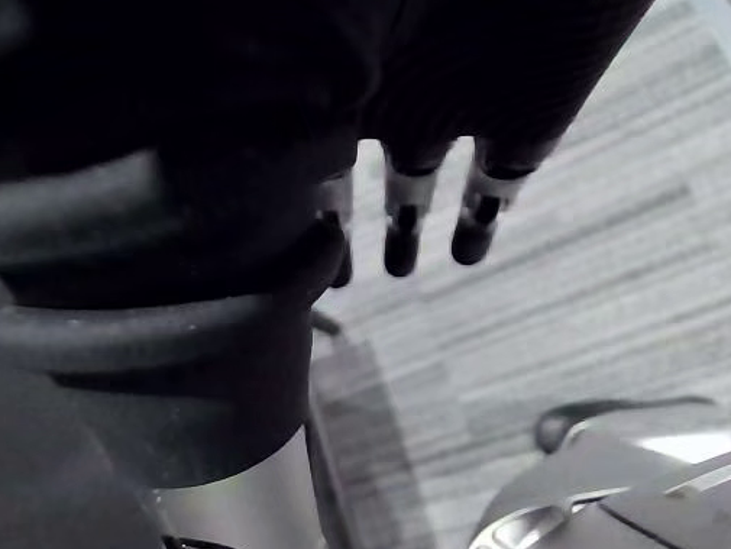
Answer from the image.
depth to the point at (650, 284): 0.513m
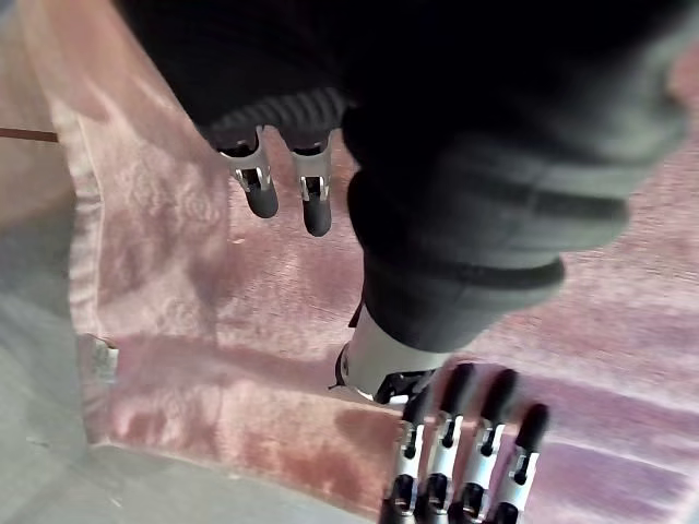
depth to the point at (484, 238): 0.062m
